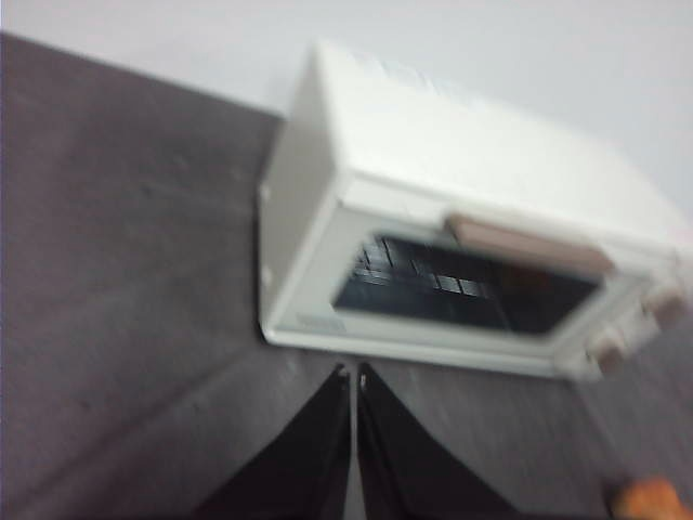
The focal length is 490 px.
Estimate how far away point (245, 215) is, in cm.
53.7
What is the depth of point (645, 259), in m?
0.392
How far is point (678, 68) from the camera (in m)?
0.745
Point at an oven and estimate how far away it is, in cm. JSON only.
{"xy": [433, 217], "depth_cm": 31.4}
